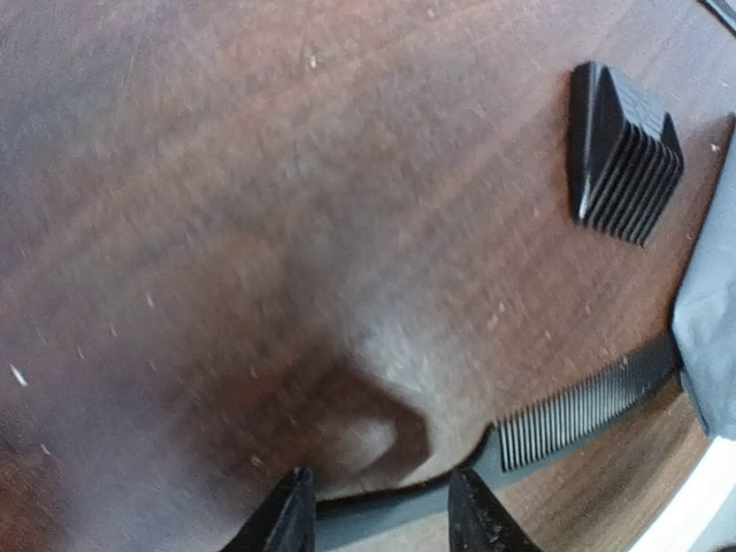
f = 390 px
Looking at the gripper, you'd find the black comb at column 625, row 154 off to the right in this shot.
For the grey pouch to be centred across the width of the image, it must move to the left.
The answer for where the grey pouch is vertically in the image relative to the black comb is down.
